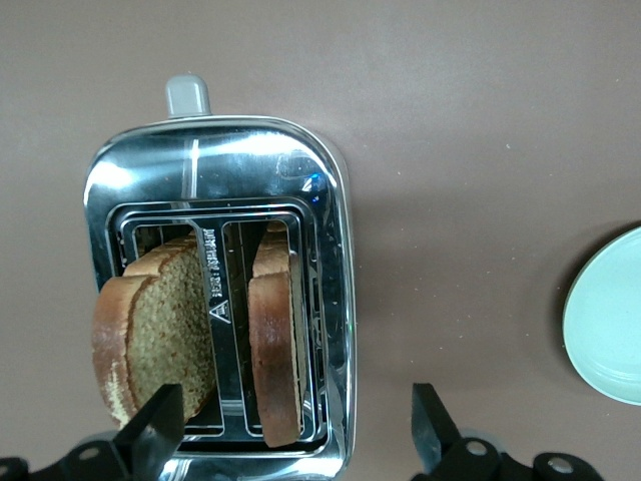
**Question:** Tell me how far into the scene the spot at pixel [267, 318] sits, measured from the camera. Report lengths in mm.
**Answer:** ~185 millimetres

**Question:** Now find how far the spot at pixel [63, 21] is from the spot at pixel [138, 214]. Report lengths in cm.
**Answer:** ~28.5 centimetres

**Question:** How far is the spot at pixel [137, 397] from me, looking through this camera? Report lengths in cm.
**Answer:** ~19.5 centimetres

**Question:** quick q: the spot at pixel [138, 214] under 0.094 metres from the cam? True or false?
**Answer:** False

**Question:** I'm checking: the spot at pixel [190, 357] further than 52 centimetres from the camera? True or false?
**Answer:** False

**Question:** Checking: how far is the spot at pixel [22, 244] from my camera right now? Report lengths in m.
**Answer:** ~0.423 metres

